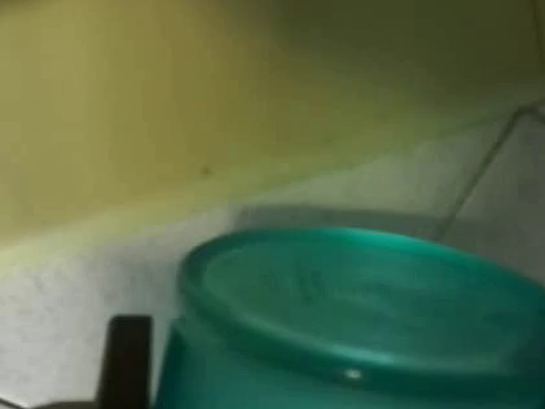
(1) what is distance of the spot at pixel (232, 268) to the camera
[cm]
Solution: Approx. 16.9 centimetres
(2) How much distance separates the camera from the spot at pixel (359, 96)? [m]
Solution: Approx. 0.194 metres
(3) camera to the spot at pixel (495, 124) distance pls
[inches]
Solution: Approx. 8.0 inches
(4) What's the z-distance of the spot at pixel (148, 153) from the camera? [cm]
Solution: Approx. 18.8 centimetres
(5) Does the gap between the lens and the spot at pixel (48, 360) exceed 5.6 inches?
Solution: Yes
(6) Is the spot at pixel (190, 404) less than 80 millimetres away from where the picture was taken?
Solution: No
